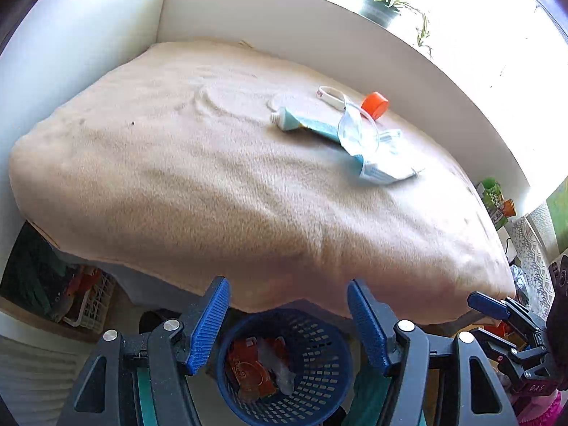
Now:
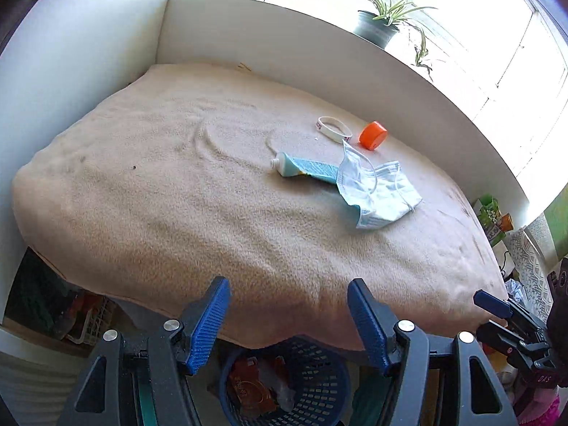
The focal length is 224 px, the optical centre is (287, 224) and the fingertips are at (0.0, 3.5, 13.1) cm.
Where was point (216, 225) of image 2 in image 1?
[212, 170]
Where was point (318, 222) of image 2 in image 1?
[319, 172]
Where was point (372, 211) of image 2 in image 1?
[375, 163]
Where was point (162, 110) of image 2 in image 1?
[163, 78]
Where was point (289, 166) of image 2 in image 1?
[289, 119]
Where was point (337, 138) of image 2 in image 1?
[339, 105]
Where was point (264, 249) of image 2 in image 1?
[262, 193]
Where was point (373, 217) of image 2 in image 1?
[376, 169]
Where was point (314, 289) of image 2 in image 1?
[316, 237]
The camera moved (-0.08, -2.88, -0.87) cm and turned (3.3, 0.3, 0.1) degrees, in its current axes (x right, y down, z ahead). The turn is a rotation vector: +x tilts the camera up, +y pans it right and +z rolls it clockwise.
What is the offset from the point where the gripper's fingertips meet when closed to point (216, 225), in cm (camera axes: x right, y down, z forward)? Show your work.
Match in image 1: (212, 170)
Lens distortion: too large to triangulate
Estimated depth ≈ 15.3 cm
Right of the camera ≈ -5.0 cm
Down from the camera ≈ 0.0 cm
Offset = (right, down, depth) - fingertips = (-5.0, 0.0, 15.3) - (0.0, 3.5, 13.1) = (-5.0, -3.5, 2.2) cm
Between the fingers? no
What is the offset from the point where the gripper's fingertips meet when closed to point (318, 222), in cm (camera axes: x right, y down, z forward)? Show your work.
Match in image 1: (319, 172)
Lens distortion: small
Corrected for the turn = (319, 172) rotated by (-3.3, -0.3, -0.1) degrees = (317, 185)
Disparity in y = 185 - 222 = -37 px
Pixels from centre = 185 - 224 = -39 px
Depth = (focal length × move down - pixels from centre × move ahead) / disparity = (224 × (-2.88) - (-39) × (-0.87)) / (-37) = (-645.12 - 33.93) / (-37) = -679.05 / (-37) = 18.4 cm
Right of the camera = (x - centre x) × depth / focal length = (318 - 287) × 18.4 / 224 = 2.5 cm
Down from the camera = (y - centre y) × depth / focal length = (222 - 224) × 18.4 / 224 = -0.2 cm
Offset = (right, down, depth) - fingertips = (2.5, -0.2, 18.4) - (0.0, 3.5, 13.1) = (2.5, -3.7, 5.3) cm
Between the fingers? no
